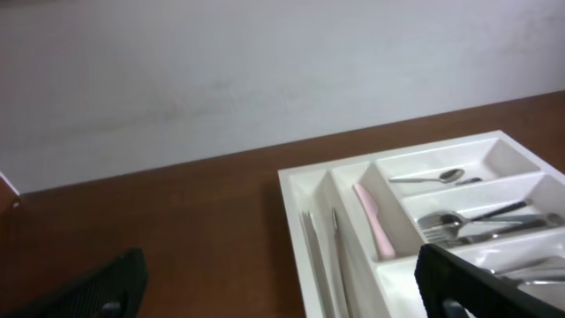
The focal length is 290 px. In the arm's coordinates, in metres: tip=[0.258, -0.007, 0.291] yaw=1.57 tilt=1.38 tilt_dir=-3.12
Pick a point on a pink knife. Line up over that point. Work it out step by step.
Pink knife: pixel (387, 252)
Where the gripper would land: below the picture
Gap right in the picture ≈ 0.121 m
Gap up in the picture ≈ 0.198 m
Picture right, in the arm's axes = (cos(yaw), sin(yaw)) = (cos(1.57), sin(1.57)) = (0.001, 1.000)
Picture up, in the arm's axes = (-sin(yaw), cos(yaw)) = (-1.000, 0.001)
Move = gap right × picture right + gap up × picture up = 0.121 × (0.001, 1.000) + 0.198 × (-1.000, 0.001) = (-0.198, 0.121) m
New position = tip + move = (0.258, -0.007) + (-0.198, 0.121) = (0.060, 0.114) m
Distance to move = √((-0.198)² + 0.121²) = 0.232 m
Lined up before moving (within 0.02 m)? 0.232 ≥ 0.02, so no
